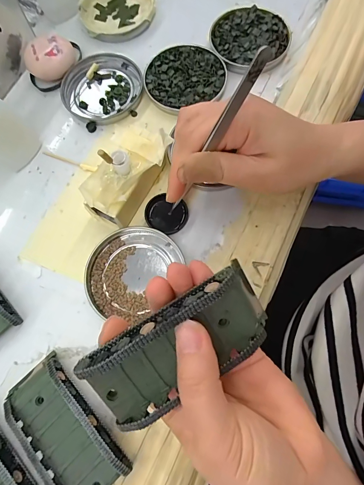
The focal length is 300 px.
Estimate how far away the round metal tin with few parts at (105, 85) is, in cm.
29.7
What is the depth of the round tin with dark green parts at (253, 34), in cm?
29.7
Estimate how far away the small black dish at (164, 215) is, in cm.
25.4
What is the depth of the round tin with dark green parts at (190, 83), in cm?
29.1
